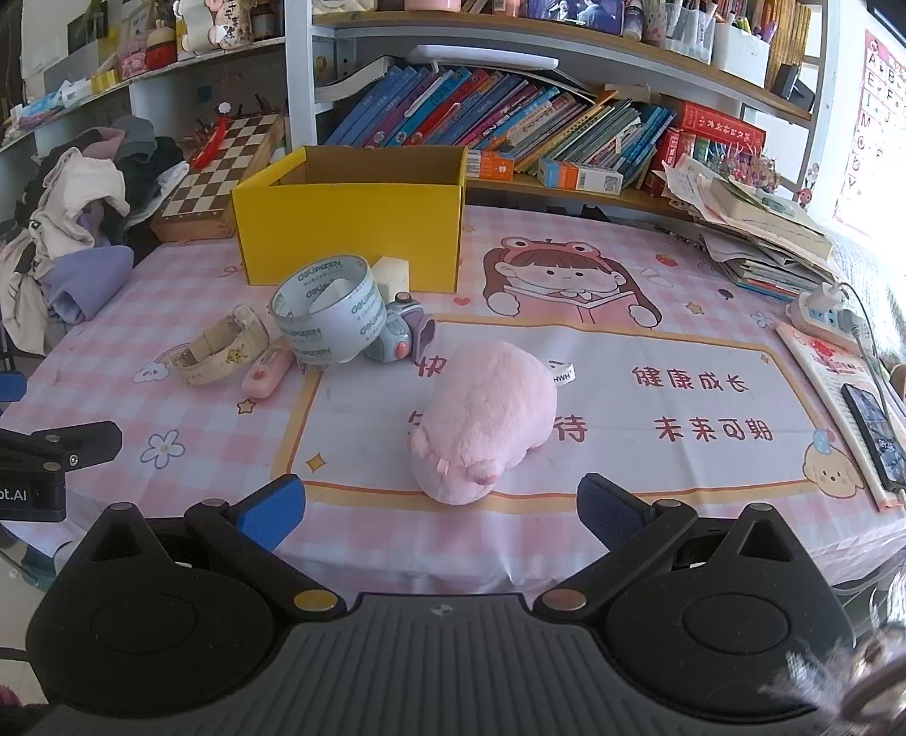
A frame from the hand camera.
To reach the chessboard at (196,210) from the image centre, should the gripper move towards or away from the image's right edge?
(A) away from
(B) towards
(A) away from
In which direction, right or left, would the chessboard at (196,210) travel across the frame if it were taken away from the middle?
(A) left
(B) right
(A) left
